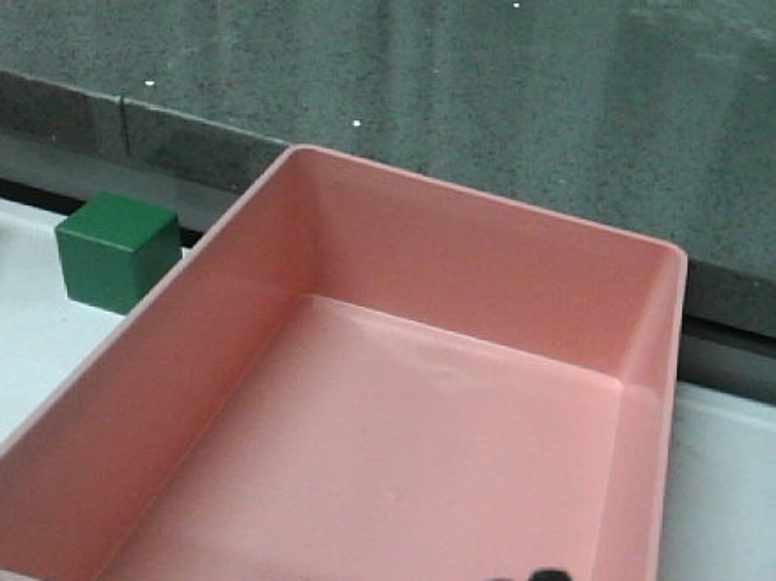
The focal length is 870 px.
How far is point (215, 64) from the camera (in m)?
0.576
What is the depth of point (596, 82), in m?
0.696
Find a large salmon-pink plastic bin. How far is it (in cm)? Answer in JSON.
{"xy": [383, 461], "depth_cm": 47.0}
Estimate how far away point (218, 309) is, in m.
0.447
